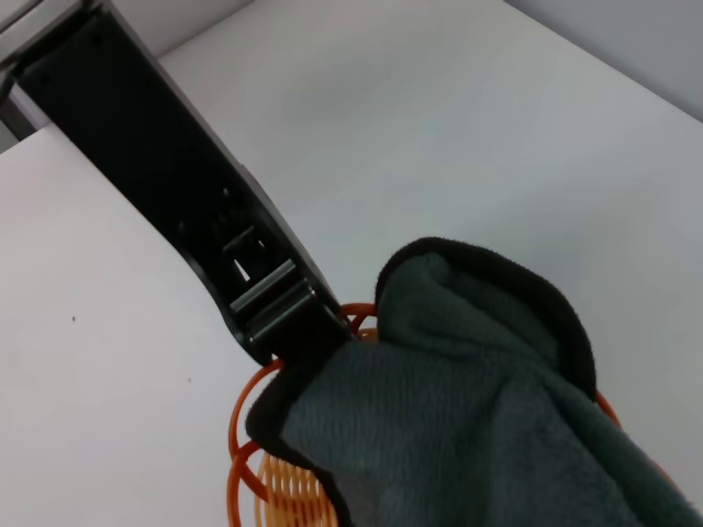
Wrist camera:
What's the distance between pixel column 23, row 238 and pixel column 177, row 304 (cm)? -> 10.2
the depth at pixel column 25, row 186 (cm)? -> 37.7
What's the range from the camera to pixel column 23, row 238 (cm)? -> 36.3
